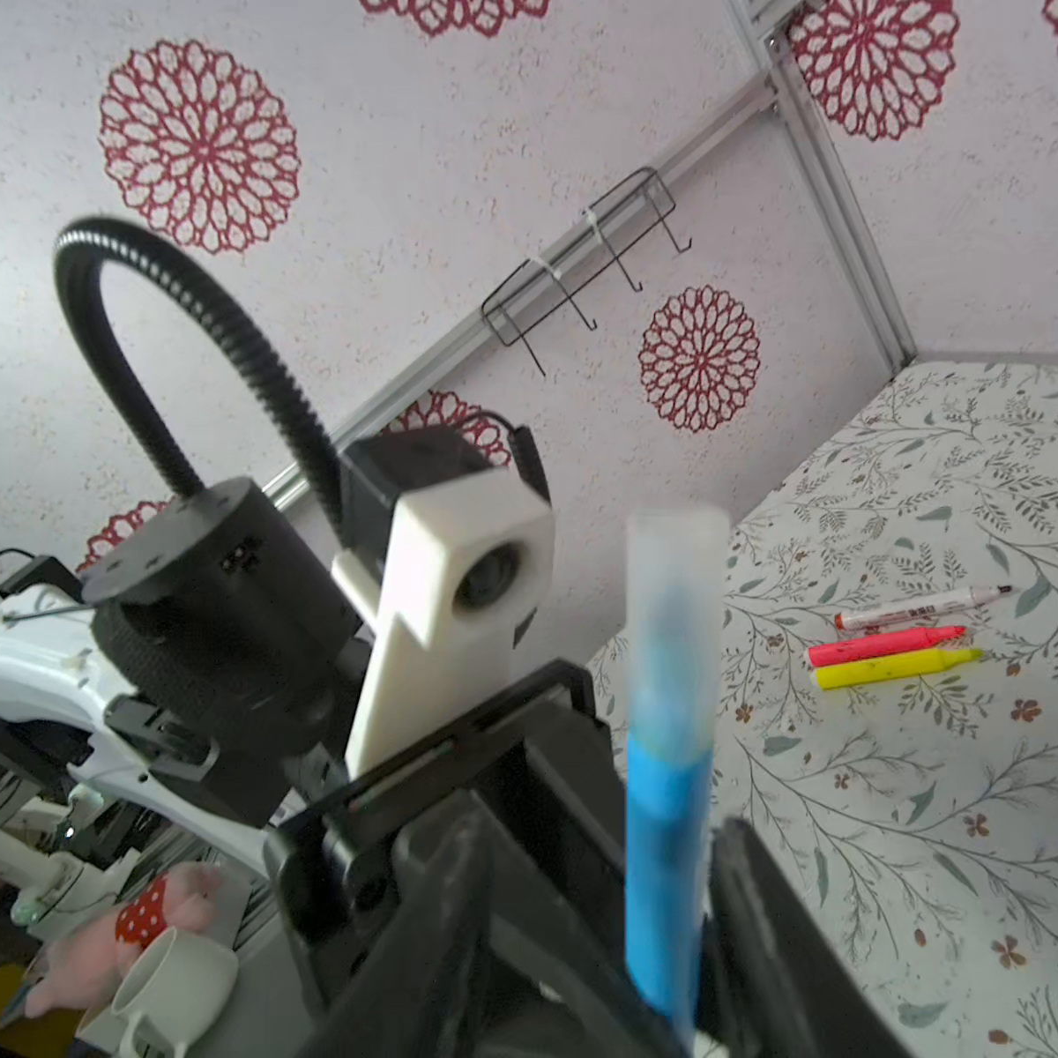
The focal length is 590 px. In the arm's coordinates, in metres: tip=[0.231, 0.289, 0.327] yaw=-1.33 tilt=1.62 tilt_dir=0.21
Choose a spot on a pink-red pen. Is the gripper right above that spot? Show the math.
Pink-red pen: pixel (884, 646)
Spot straight below the gripper: below the picture
Error right in the picture ~ 0.077 m
Error up in the picture ~ 0.320 m
Picture right, in the arm's axes = (cos(yaw), sin(yaw)) = (cos(-1.33), sin(-1.33)) = (0.238, -0.971)
Picture up, in the arm's axes = (-sin(yaw), cos(yaw)) = (0.971, 0.238)
Move = error right * picture right + error up * picture up = 0.077 * (0.238, -0.971) + 0.320 * (0.971, 0.238) = (0.329, 0.001) m
Goal = tip + move = (0.231, 0.289) + (0.329, 0.001) = (0.560, 0.290) m
Length of the move = sqrt(0.329**2 + 0.001**2) = 0.329 m
Lined up (within 0.02 m)? 0.329 >= 0.02, so no
